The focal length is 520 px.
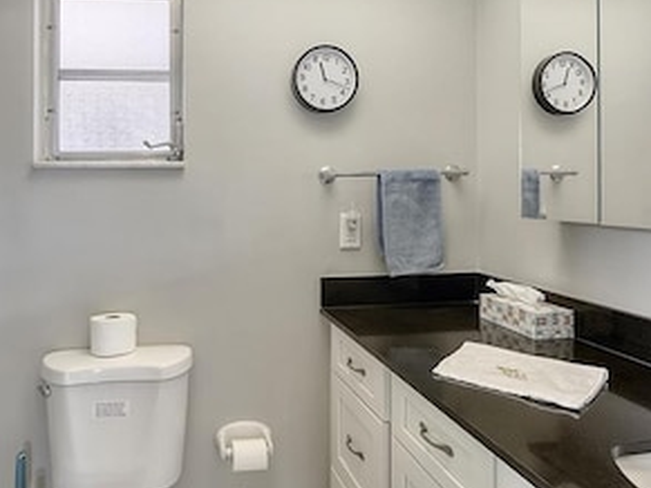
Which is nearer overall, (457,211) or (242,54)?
(242,54)

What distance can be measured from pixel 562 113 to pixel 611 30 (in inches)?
10.5

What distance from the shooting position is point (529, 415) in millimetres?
1145

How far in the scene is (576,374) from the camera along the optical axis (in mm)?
1359

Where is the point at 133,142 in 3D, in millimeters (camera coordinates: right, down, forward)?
(-698, -368, 1766)

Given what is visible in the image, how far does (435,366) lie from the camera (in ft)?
4.57

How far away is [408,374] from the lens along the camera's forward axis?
1.33 m

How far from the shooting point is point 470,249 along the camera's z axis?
210 centimetres

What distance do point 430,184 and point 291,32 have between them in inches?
29.1

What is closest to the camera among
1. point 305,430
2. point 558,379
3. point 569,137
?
point 558,379

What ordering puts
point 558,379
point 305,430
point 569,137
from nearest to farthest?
point 558,379 → point 569,137 → point 305,430

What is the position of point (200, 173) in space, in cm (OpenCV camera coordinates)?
(-45, -25, 176)

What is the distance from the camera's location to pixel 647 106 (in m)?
1.40

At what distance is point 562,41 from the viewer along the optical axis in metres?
1.62

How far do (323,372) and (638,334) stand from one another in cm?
96

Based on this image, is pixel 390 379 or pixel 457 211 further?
pixel 457 211

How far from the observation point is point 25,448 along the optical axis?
1.67 m

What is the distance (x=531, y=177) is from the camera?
5.78 ft

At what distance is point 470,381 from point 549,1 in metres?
1.16

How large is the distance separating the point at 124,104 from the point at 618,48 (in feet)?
4.94

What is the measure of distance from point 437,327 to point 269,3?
1.23m

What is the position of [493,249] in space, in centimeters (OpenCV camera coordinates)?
(59, 1, 203)

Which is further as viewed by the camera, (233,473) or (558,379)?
(233,473)
